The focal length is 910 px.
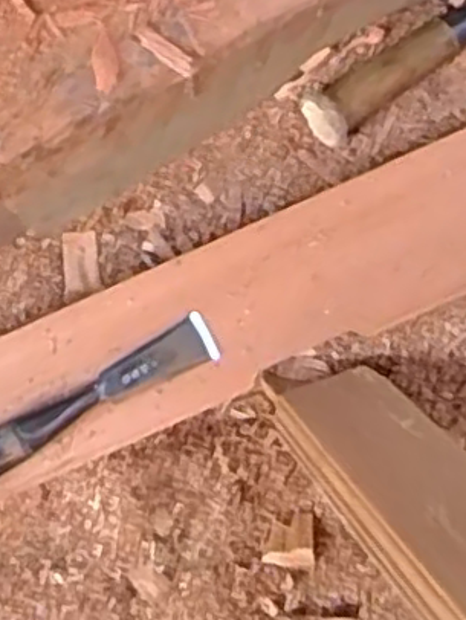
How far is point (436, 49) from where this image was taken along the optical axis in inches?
26.12

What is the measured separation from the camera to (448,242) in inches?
24.68

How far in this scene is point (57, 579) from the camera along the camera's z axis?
0.661 m

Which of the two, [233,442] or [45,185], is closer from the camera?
[45,185]

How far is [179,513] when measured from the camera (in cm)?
67.6

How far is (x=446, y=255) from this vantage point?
24.68 inches

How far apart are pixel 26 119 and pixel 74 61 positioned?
4.1 centimetres

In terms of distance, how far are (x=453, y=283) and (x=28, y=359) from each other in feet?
0.976

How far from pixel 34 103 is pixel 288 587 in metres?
0.381

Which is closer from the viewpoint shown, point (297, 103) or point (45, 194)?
point (45, 194)

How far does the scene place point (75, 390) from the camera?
62.6 centimetres

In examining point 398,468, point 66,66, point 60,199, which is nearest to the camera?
point 66,66

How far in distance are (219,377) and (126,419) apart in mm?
70

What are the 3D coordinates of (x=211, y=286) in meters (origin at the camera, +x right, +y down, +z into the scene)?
(-0.015, -0.017, 0.635)

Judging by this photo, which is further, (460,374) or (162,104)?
(460,374)

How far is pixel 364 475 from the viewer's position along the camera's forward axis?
0.571 m

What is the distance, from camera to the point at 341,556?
2.160 ft

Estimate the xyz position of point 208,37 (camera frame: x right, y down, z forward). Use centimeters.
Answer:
(-1.3, -15.2, 49.5)

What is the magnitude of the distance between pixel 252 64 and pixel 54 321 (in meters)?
0.226

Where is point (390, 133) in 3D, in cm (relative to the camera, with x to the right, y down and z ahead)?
(11.9, -13.3, 68.3)

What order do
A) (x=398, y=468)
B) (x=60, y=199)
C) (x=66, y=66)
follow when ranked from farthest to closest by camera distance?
(x=60, y=199)
(x=398, y=468)
(x=66, y=66)

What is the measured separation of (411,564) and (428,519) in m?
0.027

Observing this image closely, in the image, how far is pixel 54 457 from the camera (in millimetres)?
628
